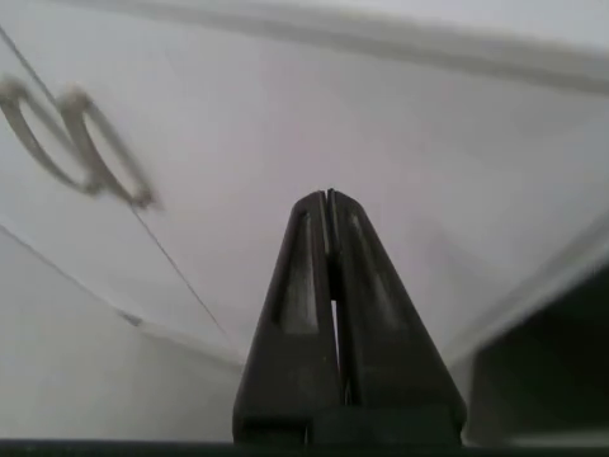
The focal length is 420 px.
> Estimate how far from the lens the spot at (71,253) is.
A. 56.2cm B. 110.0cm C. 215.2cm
A
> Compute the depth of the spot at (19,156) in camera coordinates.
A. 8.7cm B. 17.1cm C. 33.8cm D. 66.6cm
C
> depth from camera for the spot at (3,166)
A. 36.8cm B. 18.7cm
A
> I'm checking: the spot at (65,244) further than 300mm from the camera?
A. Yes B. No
A
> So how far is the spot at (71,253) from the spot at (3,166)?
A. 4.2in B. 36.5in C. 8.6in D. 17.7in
C
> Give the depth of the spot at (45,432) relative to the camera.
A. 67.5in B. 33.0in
B
